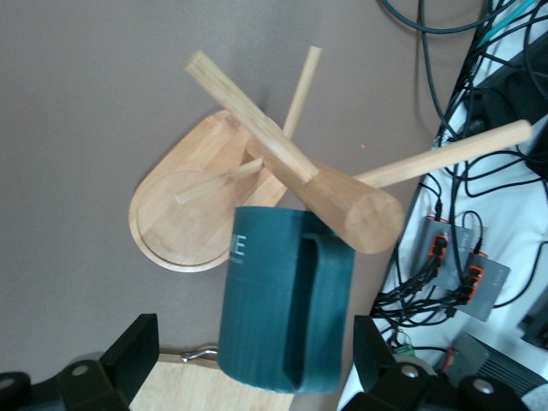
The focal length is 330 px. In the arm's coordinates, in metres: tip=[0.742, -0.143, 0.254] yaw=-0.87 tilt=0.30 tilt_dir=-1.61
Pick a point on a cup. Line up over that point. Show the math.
Cup: pixel (286, 300)
Going straight down, the gripper lands at: (252, 321)
Offset right in the image ≈ 0.018 m
Offset up in the image ≈ 0.012 m
Image right, in the arm's axes = (cos(yaw), sin(yaw)) = (cos(-0.87), sin(-0.87)) = (0.645, -0.764)
Image up, in the arm's axes = (-sin(yaw), cos(yaw)) = (0.764, 0.645)
Move = offset right · image right + offset up · image up = 0.018 · (0.645, -0.764) + 0.012 · (0.764, 0.645) = (0.021, -0.006) m
Target = tip + move = (0.742, -0.143) + (0.021, -0.006) = (0.763, -0.149) m
Distance to move = √(0.021² + (-0.006)²) = 0.022 m
Lined up to begin with (within 0.02 m)? 0.022 ≥ 0.02, so no
